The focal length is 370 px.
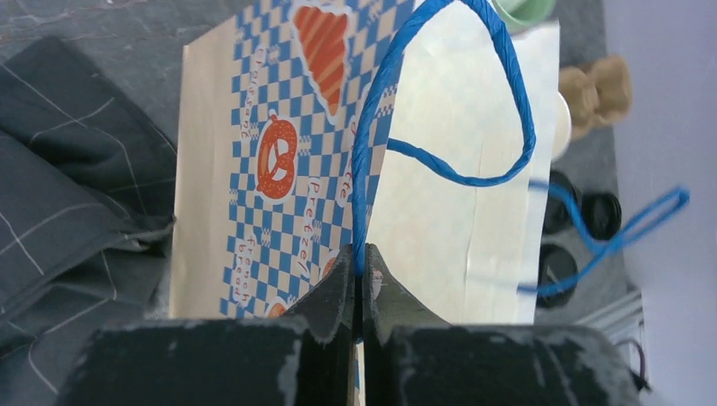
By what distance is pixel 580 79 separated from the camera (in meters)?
0.555

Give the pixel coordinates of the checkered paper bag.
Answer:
[271,152]

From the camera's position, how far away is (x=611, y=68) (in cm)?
58.5

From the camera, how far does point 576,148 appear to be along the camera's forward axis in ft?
2.173

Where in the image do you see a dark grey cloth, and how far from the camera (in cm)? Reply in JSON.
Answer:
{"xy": [68, 194], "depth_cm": 27.4}

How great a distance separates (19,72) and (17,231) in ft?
0.546

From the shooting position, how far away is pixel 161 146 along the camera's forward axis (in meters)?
0.369

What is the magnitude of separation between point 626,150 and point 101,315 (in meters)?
0.884

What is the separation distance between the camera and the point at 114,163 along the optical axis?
12.94 inches

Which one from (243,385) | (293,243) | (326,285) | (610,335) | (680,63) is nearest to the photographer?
(243,385)

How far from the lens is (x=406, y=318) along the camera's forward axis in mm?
75

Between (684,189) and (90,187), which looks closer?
(90,187)

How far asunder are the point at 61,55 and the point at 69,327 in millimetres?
247

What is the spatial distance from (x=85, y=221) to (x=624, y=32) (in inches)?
35.11

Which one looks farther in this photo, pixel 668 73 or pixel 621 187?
pixel 621 187

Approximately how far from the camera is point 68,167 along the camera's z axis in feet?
1.044

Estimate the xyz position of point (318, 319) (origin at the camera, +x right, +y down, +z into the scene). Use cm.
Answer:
(-0.9, 2.3, 7.4)

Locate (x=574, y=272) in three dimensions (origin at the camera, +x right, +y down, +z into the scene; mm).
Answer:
(285, 93, 492)

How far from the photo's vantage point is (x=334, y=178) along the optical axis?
0.154m
